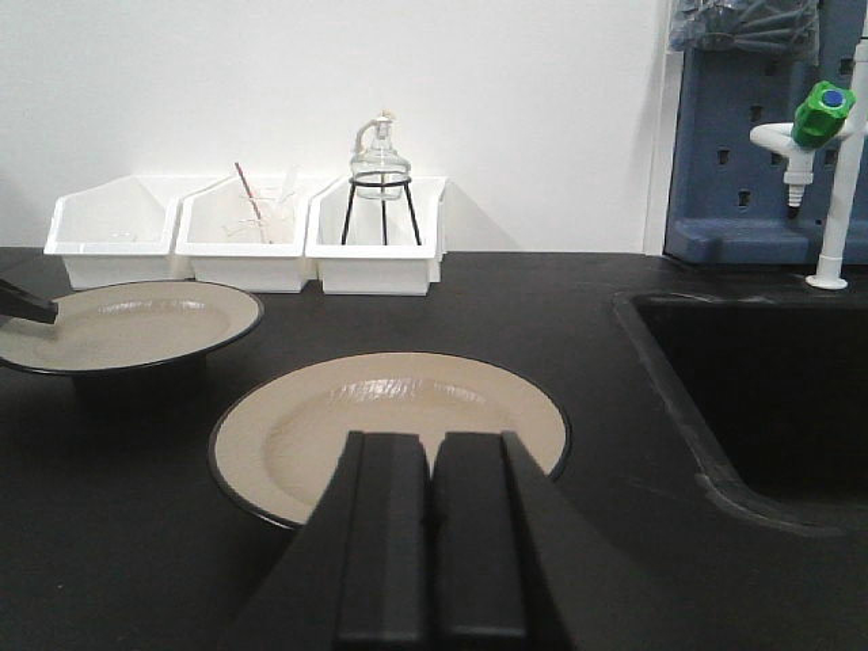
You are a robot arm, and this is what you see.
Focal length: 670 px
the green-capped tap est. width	4 cm
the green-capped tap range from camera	59 cm
